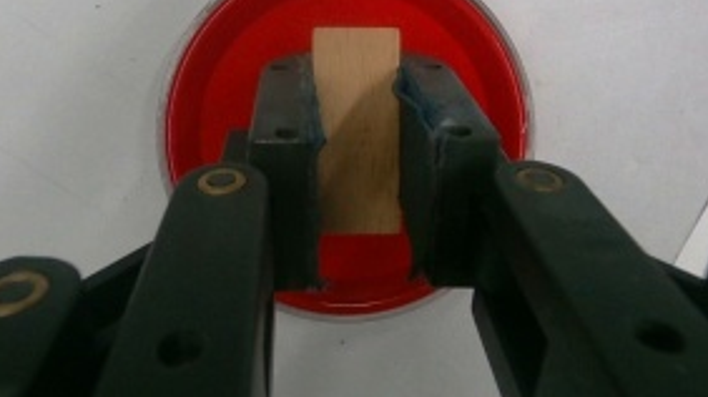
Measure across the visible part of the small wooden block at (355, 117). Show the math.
Real size ≈ 3.9 cm
Endpoints: (355, 28), (357, 231)
Apparent size = √((357 - 355)² + (231 - 28)²) = 203 px
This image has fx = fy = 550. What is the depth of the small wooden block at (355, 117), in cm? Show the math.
Depth = focal length × real size / apparent size = 550 × 3.9 / 203 = 10.6 cm
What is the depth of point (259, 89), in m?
0.096
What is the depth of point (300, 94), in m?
0.094
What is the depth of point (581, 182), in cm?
7.8
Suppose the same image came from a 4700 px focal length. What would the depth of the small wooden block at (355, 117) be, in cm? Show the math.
Depth = focal length × real size / apparent size = 4700 × 3.9 / 203 = 90.3 cm
